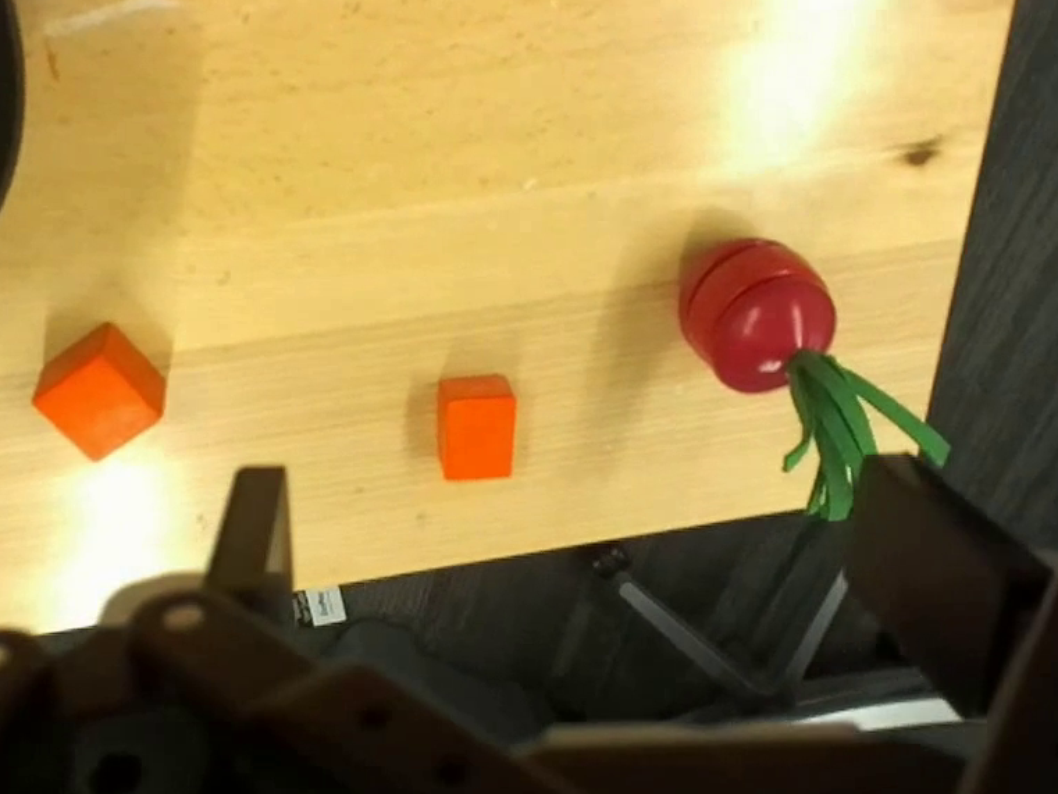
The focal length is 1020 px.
(1) Wider than 23 mm? I mean the orange block at (100,387). True or false?
Solution: True.
